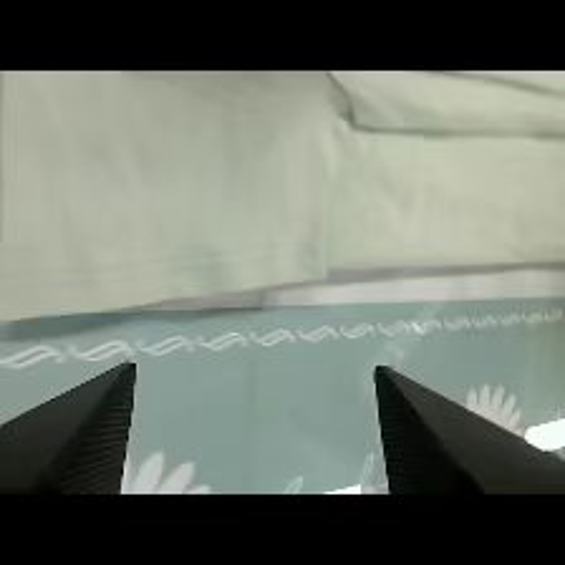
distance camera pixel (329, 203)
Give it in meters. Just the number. 0.367
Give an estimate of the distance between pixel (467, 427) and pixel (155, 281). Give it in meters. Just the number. 0.232
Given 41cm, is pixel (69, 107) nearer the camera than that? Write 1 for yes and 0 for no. 1
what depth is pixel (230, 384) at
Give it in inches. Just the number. 13.4
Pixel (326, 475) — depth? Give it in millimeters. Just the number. 391
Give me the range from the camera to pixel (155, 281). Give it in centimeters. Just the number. 30.6
